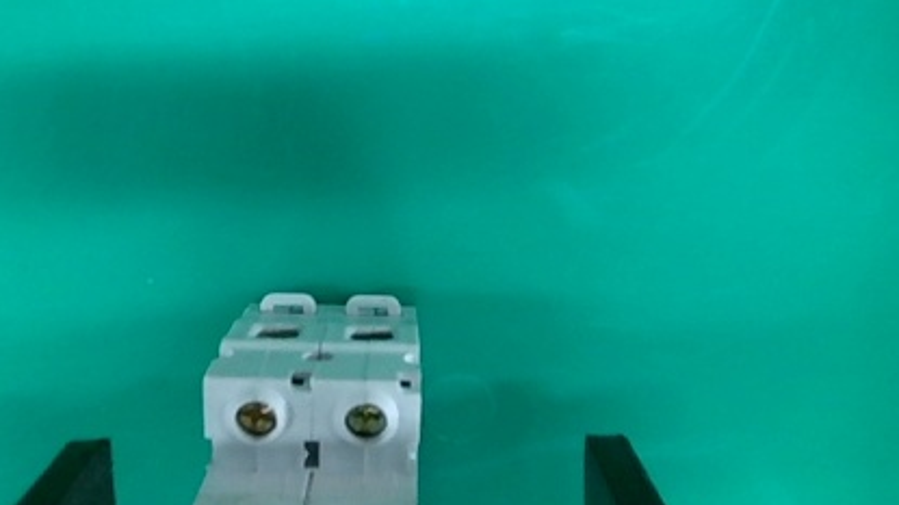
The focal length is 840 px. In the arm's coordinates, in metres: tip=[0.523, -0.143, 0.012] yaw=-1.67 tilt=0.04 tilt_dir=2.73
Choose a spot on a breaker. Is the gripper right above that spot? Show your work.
Breaker: pixel (306, 497)
Spot straight below the gripper: (348, 456)
Gap right in the image: about -0.004 m
Gap up in the image: about 0.012 m (measured parallel to the ground, though from here the point appears below the landing spot)
Image right, in the arm's axes = (cos(yaw), sin(yaw)) = (cos(-1.67), sin(-1.67)) = (-0.099, -0.995)
Image up, in the arm's axes = (-sin(yaw), cos(yaw)) = (0.995, -0.099)
Move = gap right * image right + gap up * image up = -0.004 * (-0.099, -0.995) + 0.012 * (0.995, -0.099) = (0.012, 0.003) m
Goal = tip + move = (0.523, -0.143) + (0.012, 0.003) = (0.535, -0.140) m
Distance to move = sqrt(0.012^2 + 0.003^2) = 0.012 m
Lined up (within 0.02 m)? 0.012 < 0.02, so yes
